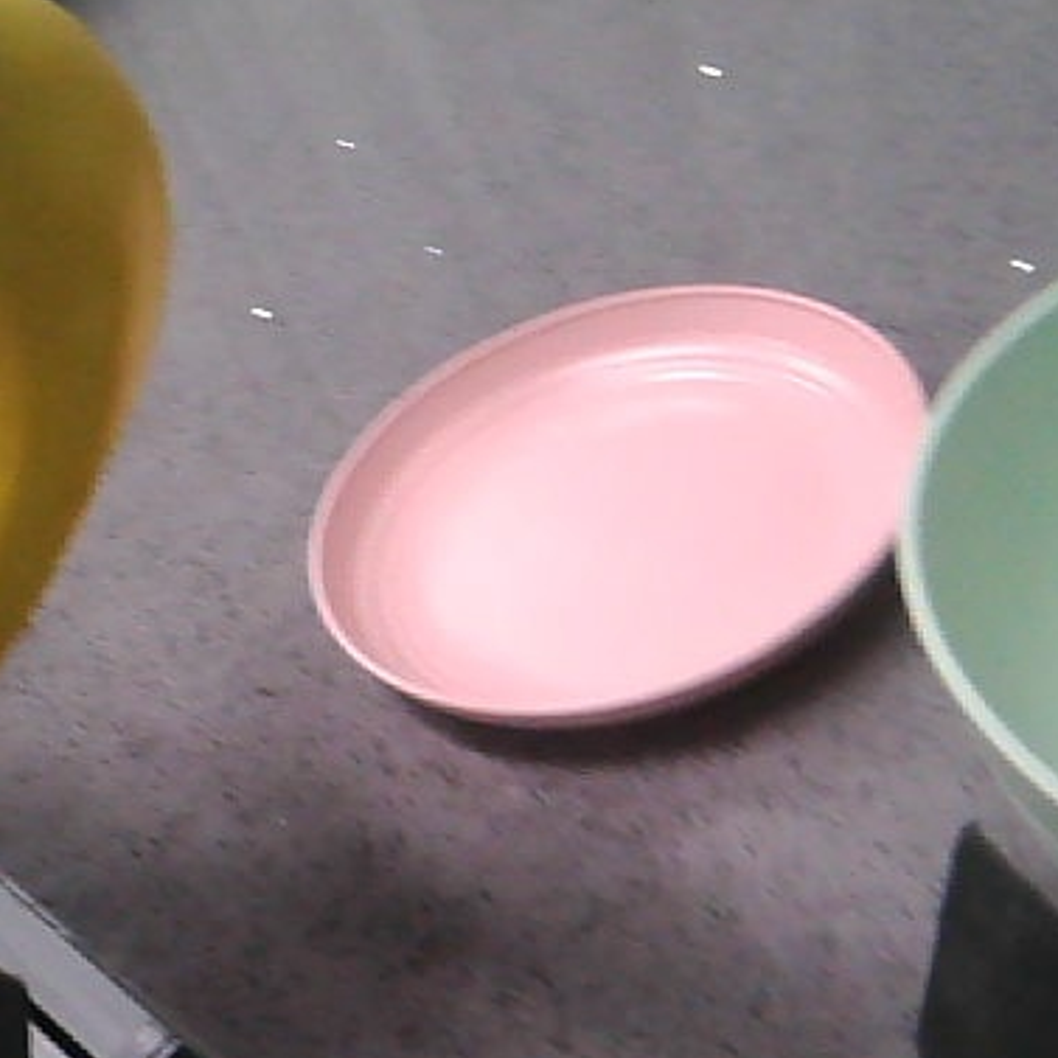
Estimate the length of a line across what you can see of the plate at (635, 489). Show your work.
Actual size ≈ 19.0 cm
Edge pixels: (327, 624), (918, 388)
Size in pixels = √((918 − 327)² + (624 − 388)²) = 636 px
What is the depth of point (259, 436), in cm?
57.0
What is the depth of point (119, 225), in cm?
18.5
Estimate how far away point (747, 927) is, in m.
0.331
